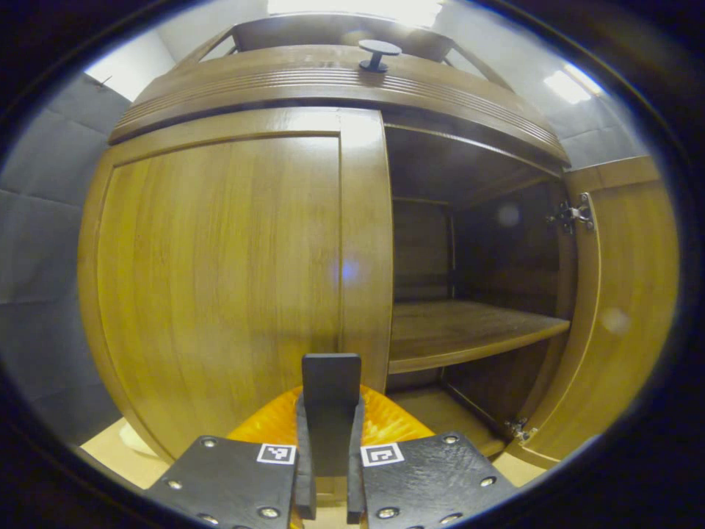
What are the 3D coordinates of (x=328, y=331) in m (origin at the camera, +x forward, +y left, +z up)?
(0.144, 0.015, -0.049)

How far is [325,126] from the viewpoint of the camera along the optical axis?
14.4 cm

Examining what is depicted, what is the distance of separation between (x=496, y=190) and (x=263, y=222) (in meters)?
0.327

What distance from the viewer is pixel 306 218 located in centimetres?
14.2

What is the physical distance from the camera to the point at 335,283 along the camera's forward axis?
0.474 feet

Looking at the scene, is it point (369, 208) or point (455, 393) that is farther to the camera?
point (455, 393)

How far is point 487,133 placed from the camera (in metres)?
0.163

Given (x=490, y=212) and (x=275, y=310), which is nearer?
(x=275, y=310)

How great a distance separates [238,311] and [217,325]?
2.0cm

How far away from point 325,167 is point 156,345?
197 mm

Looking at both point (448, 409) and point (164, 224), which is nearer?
point (164, 224)

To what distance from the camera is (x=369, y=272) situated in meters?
0.146

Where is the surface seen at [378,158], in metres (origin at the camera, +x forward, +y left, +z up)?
(0.146, -0.020, 0.082)

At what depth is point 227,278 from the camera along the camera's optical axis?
134 mm

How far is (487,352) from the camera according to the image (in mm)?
171

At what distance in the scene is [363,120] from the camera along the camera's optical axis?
0.484 ft

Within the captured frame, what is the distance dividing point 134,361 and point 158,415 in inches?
2.79
